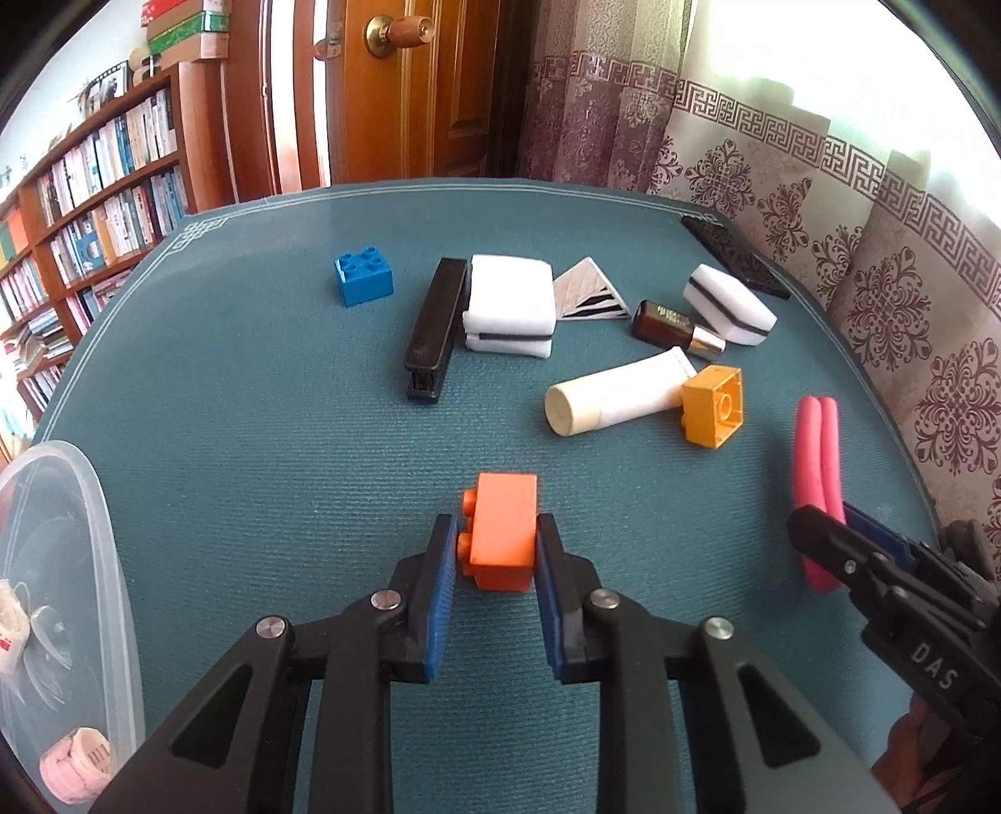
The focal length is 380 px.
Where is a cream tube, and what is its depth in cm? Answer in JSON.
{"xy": [648, 386], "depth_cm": 17.3}
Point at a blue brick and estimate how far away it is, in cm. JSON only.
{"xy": [363, 275], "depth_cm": 20.5}
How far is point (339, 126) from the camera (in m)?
0.343
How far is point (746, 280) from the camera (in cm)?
29.6
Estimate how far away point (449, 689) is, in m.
0.105
